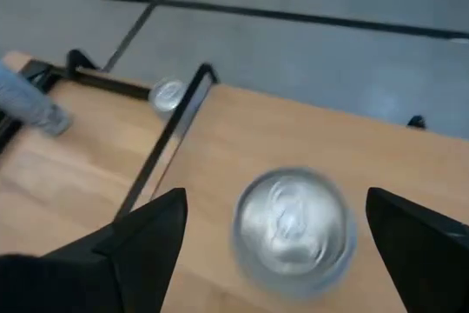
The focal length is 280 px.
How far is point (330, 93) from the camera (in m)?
1.464
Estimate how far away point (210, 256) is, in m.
0.246
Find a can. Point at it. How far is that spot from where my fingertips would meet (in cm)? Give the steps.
Where the fingertips would meet: at (278, 202), depth ≈ 10.9 cm
Can: at (23, 103), depth ≈ 45.2 cm
Forward = object depth - fingertip depth = 45.2 - 10.9 = 34.3 cm
Right of the fingertips ≈ -37.7 cm
Down from the fingertips ≈ -10.1 cm
Total distance = √(forward² + right² + down²) = √(34.3² + (-37.7)² + (-10.1)²) = 52.0 cm
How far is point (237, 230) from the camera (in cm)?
25.0
